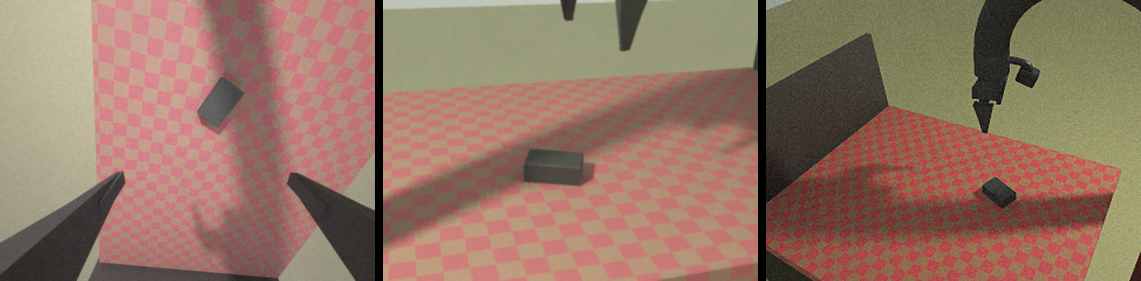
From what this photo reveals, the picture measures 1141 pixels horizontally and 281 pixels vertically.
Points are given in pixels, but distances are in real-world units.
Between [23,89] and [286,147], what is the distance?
1.329m

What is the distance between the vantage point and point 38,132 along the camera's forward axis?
0.985 metres

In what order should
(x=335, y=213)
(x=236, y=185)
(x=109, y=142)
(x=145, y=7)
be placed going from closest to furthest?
(x=335, y=213) < (x=145, y=7) < (x=109, y=142) < (x=236, y=185)

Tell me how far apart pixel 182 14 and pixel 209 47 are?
0.057 meters

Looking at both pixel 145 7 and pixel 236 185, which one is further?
pixel 236 185

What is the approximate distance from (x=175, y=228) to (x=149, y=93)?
12.88 inches

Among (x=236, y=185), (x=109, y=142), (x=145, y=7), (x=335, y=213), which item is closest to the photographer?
(x=335, y=213)

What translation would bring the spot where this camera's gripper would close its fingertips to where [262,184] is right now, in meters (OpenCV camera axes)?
(0.154, 0.074, 0.234)

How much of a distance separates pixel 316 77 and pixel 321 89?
2.4 centimetres

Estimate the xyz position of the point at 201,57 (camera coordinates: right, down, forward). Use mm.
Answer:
(21, -129, 234)

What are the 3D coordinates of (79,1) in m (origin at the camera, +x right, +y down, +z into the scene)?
(-0.525, -0.674, 0.733)

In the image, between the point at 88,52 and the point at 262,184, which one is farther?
the point at 88,52

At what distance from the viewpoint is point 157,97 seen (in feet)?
0.838

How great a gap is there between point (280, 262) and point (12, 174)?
1.689 m

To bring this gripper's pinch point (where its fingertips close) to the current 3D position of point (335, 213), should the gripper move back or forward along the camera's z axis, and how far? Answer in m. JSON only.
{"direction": "back", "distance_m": 0.031}

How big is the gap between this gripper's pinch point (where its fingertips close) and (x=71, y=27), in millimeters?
1085

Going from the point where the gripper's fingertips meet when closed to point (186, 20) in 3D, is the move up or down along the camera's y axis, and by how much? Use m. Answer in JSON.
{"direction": "up", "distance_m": 0.195}

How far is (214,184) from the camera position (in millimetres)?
331

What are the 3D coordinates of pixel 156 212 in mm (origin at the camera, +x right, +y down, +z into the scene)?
(-74, 171, 358)

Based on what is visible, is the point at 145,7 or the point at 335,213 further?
the point at 145,7

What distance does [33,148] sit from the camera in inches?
40.38

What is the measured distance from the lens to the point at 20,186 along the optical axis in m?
1.144

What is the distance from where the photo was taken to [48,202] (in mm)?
1212

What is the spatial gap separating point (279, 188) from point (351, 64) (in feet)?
0.843

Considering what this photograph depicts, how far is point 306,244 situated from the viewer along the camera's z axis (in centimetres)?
151.2

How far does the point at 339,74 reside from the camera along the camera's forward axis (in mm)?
249

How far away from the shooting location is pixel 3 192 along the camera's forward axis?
1.161 metres
